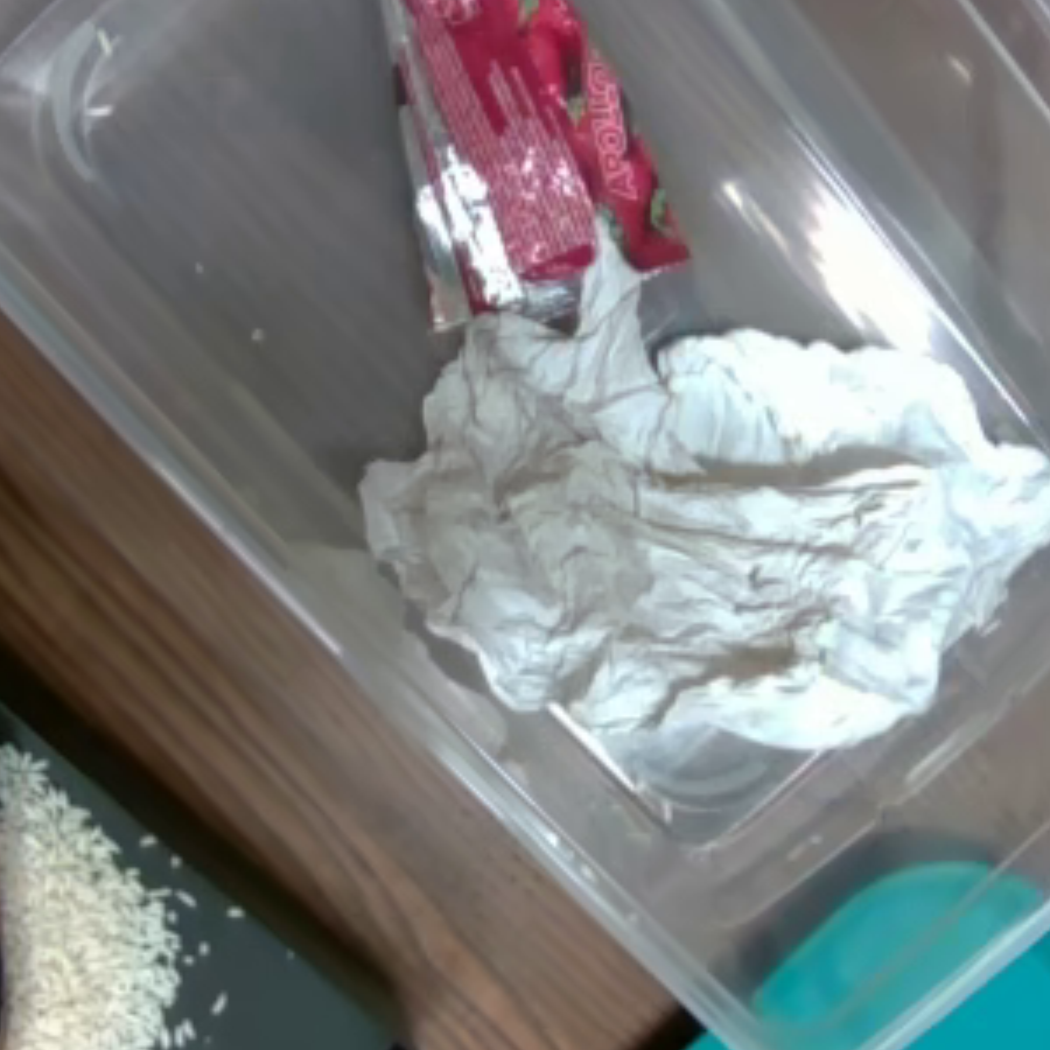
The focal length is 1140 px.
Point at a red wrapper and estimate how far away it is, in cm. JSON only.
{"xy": [526, 155], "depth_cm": 27.1}
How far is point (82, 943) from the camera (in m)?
0.318
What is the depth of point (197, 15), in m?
0.290
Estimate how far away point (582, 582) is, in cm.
28.9
